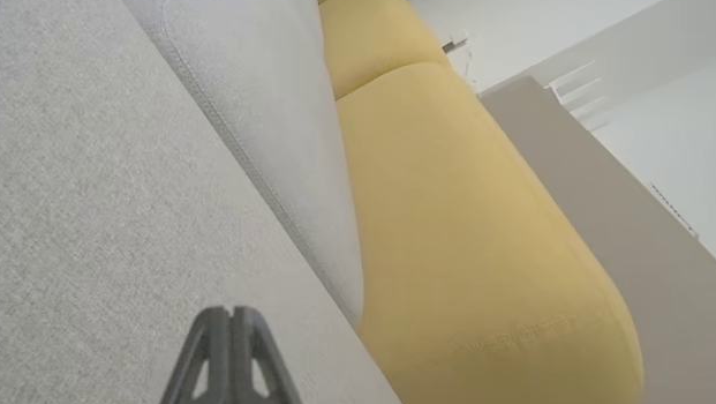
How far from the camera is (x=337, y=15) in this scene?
249.3cm

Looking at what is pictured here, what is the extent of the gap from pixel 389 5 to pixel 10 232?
2233 mm

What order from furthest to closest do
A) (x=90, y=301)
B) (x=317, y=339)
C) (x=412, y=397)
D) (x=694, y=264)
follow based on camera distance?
(x=694, y=264)
(x=412, y=397)
(x=317, y=339)
(x=90, y=301)

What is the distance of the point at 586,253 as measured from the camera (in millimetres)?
987

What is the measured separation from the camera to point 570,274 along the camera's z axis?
0.91m

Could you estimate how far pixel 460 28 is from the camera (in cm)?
262.8

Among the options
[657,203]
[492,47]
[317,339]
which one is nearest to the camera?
[317,339]

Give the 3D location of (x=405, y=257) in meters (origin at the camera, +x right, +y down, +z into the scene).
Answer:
(0.081, 0.101, 1.041)

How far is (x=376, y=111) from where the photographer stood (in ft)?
5.23

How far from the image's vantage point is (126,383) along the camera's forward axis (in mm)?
220

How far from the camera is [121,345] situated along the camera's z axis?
0.23 m

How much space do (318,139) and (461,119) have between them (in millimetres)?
516

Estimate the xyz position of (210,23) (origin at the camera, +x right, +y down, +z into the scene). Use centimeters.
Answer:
(-18.3, -22.3, 71.5)

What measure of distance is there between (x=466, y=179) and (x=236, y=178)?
2.446 feet

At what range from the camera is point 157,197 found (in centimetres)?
31.3

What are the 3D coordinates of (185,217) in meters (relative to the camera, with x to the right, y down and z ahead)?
(-0.104, 0.009, 0.334)

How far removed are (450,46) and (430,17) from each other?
0.44 meters

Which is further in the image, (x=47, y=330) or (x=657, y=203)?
(x=657, y=203)

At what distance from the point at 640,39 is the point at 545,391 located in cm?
155.5

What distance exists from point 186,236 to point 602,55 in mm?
2012

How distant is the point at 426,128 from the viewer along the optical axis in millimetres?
1399

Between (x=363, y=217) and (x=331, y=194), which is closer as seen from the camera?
(x=331, y=194)

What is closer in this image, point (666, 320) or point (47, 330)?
point (47, 330)
